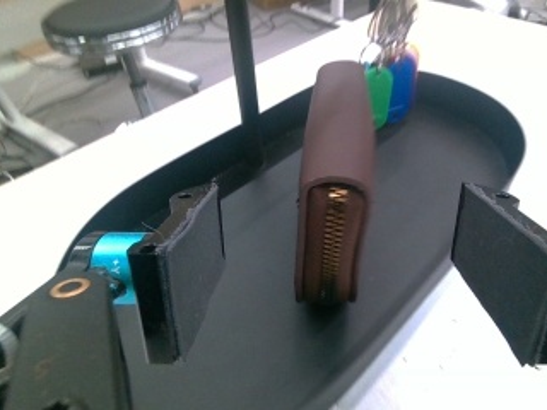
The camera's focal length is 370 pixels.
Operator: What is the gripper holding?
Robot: The gripper is open and isn't holding anything.
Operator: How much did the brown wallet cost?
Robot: Can't tell from the photo.
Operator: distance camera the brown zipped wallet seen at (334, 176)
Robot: 11.8cm
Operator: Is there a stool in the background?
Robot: Yes, there is a stool with a round, dark seat.
